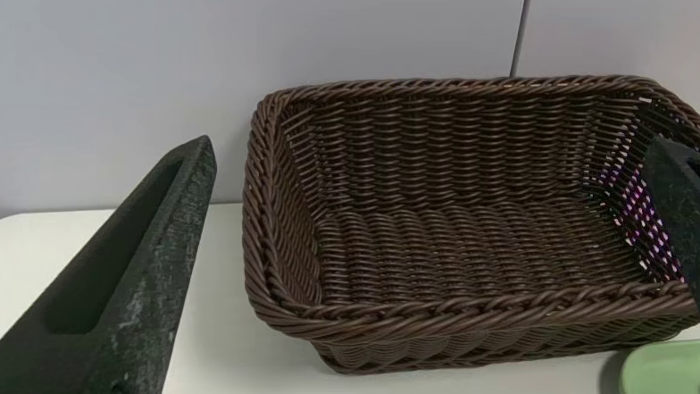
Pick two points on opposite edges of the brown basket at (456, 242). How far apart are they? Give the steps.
Physical size ≈ 18.7 cm
Opposite edges: (503, 80), (521, 358)
Size in the image = √((521 − 503)² + (358 − 80)²) = 279 px
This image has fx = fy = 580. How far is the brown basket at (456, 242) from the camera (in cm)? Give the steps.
Depth = focal length × physical size / size in the image = 580 × 18.7 / 279 = 38.9 cm
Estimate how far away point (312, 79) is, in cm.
40.7
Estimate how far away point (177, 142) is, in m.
0.429
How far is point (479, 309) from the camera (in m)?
0.277
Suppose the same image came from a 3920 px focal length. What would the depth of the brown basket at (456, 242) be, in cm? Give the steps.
Depth = focal length × physical size / size in the image = 3920 × 18.7 / 279 = 262.7 cm
